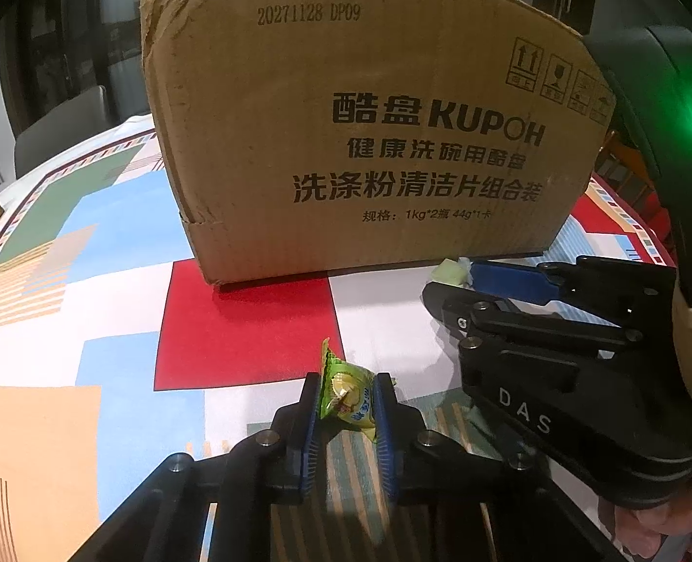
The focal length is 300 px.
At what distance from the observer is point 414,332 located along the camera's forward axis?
0.147 m

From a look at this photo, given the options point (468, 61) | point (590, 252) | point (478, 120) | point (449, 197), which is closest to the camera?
point (468, 61)

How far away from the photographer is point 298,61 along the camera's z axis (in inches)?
3.14

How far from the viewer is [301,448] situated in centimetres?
6.9

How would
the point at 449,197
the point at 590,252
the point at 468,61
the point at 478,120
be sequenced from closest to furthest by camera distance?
the point at 468,61 < the point at 478,120 < the point at 449,197 < the point at 590,252

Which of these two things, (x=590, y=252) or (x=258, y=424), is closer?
(x=258, y=424)

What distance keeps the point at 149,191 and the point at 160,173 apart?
3.6 centimetres

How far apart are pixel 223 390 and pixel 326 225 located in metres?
0.089

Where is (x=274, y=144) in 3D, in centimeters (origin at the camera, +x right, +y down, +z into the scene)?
(-2.7, -5.1, 10.2)

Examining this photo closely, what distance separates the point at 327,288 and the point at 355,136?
83 mm

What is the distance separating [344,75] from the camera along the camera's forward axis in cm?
8.6

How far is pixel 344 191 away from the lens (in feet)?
0.407

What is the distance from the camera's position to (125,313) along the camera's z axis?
144 mm

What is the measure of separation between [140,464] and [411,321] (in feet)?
0.500

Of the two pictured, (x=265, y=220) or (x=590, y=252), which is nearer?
(x=265, y=220)

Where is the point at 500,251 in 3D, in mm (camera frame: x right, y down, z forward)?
(99, -21, 175)

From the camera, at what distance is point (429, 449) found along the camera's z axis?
0.222 ft

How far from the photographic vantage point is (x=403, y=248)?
15.7cm

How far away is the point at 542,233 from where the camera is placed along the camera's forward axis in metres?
0.167

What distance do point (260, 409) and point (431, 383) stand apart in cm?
7.8

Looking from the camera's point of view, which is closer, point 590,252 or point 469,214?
point 469,214

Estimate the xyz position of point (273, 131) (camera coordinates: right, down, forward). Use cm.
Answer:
(-2.6, -5.5, 9.8)
